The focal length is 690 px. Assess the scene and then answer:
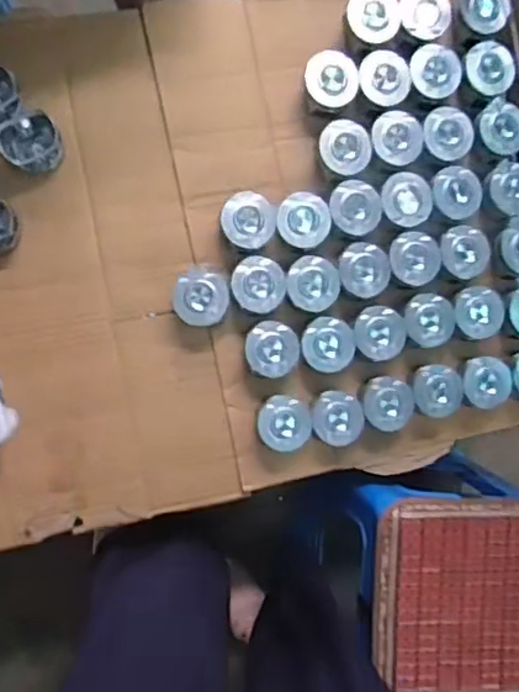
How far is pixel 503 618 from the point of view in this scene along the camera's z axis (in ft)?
2.99

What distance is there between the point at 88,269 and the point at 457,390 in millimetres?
544

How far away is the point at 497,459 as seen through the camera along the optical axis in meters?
1.44

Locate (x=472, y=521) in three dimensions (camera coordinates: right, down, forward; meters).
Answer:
(0.289, 0.240, 0.908)

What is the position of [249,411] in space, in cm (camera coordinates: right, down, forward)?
(-1.3, 9.5, 95.4)

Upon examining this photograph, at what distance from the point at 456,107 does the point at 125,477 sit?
704 mm

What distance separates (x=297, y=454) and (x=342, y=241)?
306mm

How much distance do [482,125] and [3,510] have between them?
85.5 cm

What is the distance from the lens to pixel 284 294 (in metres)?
0.94

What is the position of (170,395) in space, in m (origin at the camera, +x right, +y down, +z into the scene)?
(-0.124, 0.073, 0.966)

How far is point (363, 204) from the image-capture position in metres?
0.96

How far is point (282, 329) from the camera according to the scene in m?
0.93

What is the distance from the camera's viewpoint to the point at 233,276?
3.042 ft

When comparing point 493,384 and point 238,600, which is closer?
point 493,384

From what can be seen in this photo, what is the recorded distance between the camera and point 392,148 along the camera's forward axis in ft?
3.13

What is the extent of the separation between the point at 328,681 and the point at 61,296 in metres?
0.61

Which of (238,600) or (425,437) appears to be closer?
(425,437)

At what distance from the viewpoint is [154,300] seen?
0.97 m

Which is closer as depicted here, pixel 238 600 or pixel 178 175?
pixel 178 175

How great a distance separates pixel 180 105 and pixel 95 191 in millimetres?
167

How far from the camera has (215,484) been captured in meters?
0.96
